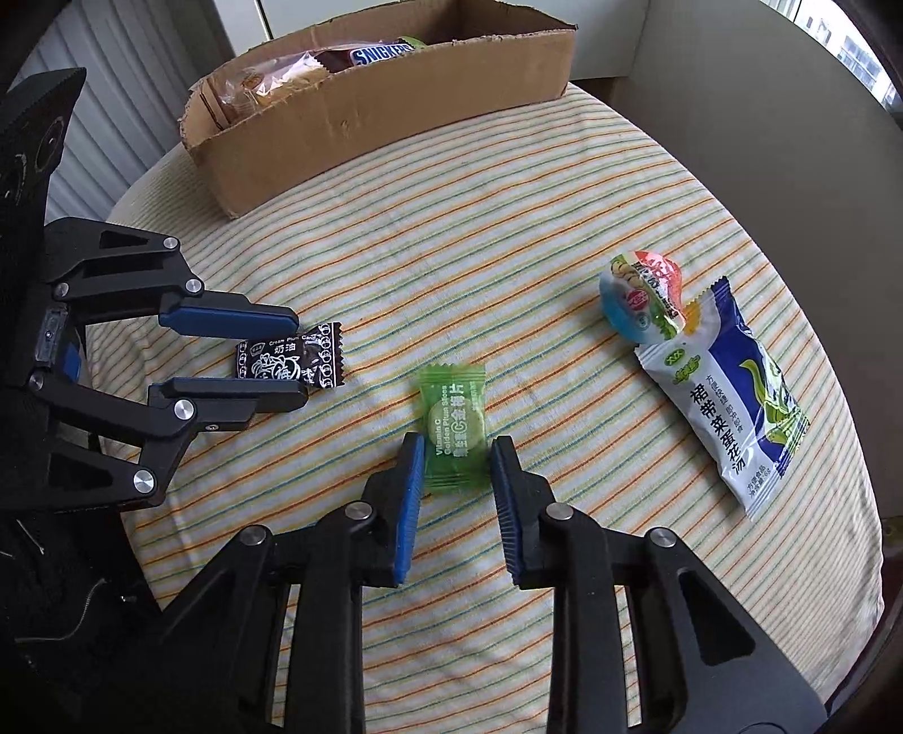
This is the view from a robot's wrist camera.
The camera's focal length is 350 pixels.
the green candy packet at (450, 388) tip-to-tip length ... 4.7 centimeters.
